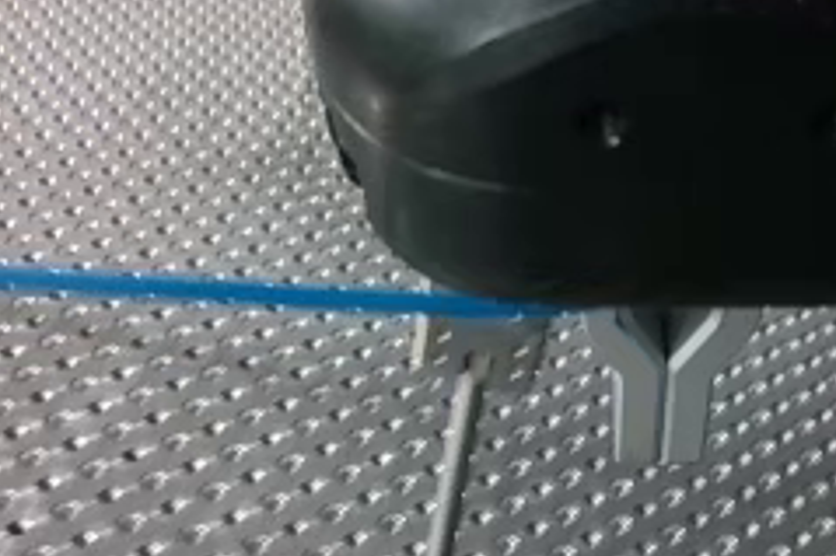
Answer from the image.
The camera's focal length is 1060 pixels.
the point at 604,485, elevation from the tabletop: 0 mm
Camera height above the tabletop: 270 mm
